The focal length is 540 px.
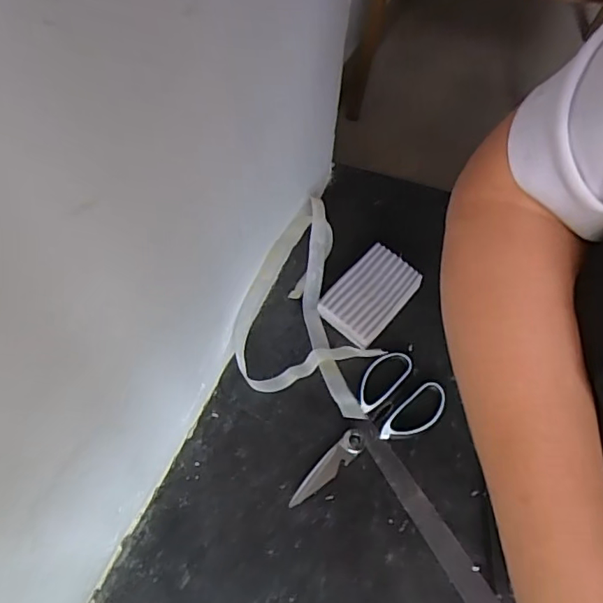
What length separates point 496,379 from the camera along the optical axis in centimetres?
24.6

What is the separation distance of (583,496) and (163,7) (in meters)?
0.55

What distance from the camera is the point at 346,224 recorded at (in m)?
0.67

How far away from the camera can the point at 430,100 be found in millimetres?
1335

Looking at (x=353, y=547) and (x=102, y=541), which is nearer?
(x=102, y=541)

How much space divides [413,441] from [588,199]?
36.9 cm

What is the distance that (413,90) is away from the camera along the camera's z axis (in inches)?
51.82

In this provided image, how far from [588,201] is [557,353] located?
6.7 cm

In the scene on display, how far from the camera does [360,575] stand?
1.625 feet

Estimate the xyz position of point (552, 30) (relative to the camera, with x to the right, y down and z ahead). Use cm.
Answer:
(64.2, -69.2, 139.7)

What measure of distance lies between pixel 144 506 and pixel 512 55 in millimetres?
1416

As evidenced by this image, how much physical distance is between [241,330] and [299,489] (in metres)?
0.17

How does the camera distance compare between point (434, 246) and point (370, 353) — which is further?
point (434, 246)

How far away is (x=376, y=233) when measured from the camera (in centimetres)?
66.5

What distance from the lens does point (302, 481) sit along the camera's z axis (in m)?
0.53

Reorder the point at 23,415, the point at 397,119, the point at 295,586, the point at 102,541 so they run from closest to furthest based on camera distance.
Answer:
the point at 23,415
the point at 102,541
the point at 295,586
the point at 397,119

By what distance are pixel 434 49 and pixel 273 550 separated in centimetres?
122.4

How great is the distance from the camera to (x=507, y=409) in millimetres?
241

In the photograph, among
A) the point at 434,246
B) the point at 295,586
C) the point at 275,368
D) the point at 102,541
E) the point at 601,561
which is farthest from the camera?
the point at 434,246

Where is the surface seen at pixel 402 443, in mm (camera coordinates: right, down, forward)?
(104, 146, 546)

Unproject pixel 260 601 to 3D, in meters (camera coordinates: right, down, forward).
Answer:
(-0.037, 0.277, 0.485)

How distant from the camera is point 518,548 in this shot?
0.23 meters

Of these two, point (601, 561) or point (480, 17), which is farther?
point (480, 17)
